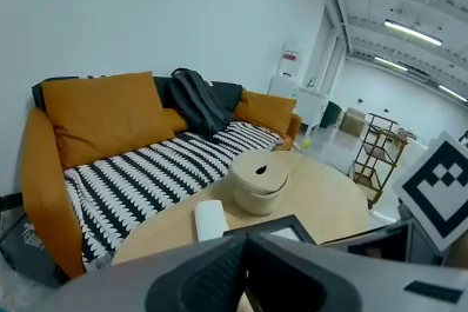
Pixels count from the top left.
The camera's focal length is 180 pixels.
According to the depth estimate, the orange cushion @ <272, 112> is 145.3 cm from the camera.
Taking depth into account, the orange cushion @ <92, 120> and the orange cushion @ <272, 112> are 123.2 cm apart.
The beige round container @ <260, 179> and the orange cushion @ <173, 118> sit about 68.6 cm from each other.
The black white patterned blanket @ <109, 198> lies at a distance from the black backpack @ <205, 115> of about 67.0 cm.
